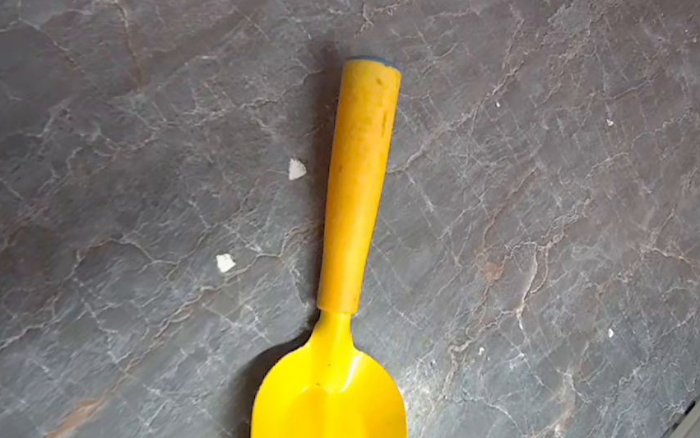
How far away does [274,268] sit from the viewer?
0.785ft

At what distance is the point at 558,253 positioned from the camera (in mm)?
313

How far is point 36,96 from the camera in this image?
8.18 inches

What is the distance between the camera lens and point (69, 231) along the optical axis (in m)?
0.208

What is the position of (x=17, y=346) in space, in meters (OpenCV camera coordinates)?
(-0.110, 0.040, 0.198)

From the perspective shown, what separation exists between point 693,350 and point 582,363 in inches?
4.39

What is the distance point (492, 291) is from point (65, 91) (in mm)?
209

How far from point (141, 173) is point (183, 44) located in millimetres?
52

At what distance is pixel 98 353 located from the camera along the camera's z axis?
0.683ft

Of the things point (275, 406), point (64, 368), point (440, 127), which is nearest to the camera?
point (64, 368)

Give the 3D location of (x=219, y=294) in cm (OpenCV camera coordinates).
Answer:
(-5.1, 2.8, 22.8)

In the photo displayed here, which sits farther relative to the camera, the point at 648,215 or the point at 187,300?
the point at 648,215

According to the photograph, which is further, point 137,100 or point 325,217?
point 325,217

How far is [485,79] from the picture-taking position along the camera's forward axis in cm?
30.1

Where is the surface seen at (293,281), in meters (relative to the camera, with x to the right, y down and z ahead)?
(-0.023, 0.025, 0.242)

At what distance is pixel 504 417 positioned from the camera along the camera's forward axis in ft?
0.933

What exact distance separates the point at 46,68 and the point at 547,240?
25.1 cm

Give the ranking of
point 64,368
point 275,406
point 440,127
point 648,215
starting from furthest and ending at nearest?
point 648,215 → point 440,127 → point 275,406 → point 64,368

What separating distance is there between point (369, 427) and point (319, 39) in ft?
0.541

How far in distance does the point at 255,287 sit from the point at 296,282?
0.018m

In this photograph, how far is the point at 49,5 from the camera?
0.697ft

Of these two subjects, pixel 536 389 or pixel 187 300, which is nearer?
pixel 187 300

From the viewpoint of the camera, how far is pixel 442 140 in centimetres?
28.4
